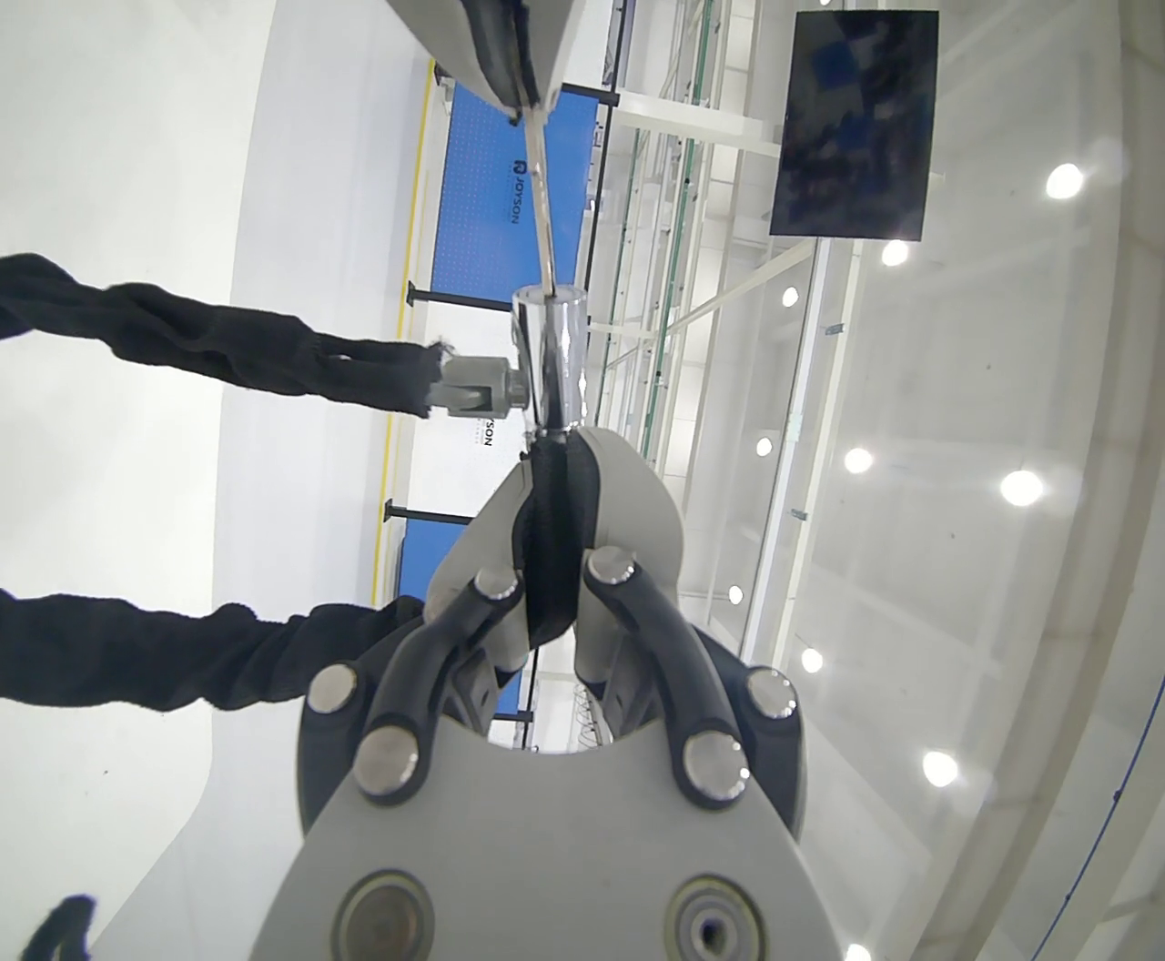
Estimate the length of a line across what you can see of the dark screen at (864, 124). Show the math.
Real size ≈ 81.4 cm
Edge pixels: (784, 117), (933, 131)
Size in the image = sqrt((933 - 784)^2 + (131 - 117)^2) = 150 px
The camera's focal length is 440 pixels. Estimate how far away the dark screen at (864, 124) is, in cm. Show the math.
Distance = focal length * real size / size in the image = 440 * 81.4 / 150 = 238.8 cm
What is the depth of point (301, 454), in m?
1.670
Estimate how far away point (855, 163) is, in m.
2.470
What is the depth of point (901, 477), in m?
3.628
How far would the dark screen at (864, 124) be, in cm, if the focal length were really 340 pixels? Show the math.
Distance = focal length * real size / size in the image = 340 * 81.4 / 150 = 184.5 cm
